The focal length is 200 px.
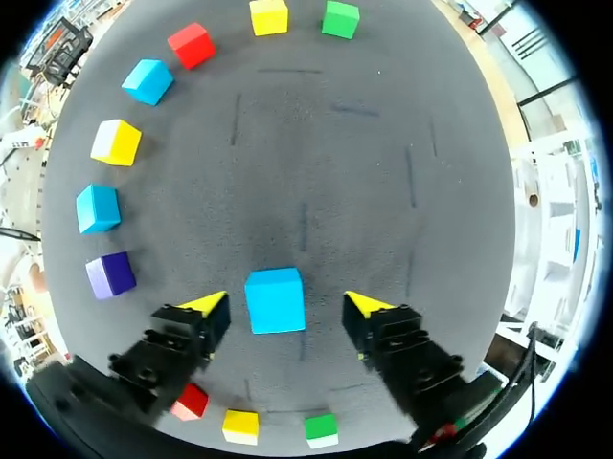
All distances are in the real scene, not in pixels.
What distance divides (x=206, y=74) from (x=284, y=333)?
212mm

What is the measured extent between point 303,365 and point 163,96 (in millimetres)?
251

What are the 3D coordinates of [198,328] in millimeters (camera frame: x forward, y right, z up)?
(63, -36, -40)

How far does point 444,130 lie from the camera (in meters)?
0.131

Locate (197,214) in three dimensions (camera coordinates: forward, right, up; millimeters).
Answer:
(124, -64, 5)

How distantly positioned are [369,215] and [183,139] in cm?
14.3

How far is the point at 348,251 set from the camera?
5.08 inches

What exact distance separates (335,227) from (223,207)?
73 mm

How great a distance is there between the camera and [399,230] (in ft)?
0.427

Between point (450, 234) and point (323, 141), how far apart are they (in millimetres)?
129

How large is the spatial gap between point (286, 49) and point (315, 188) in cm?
12.8

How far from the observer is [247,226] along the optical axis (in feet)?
0.413

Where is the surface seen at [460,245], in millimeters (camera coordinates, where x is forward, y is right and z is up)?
(132, 146, -20)

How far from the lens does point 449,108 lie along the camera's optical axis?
0.131 meters

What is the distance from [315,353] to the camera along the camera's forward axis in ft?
0.422

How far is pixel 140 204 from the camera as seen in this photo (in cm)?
12.2

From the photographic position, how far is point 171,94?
0.122 metres

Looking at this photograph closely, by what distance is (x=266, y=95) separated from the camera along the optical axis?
0.125m
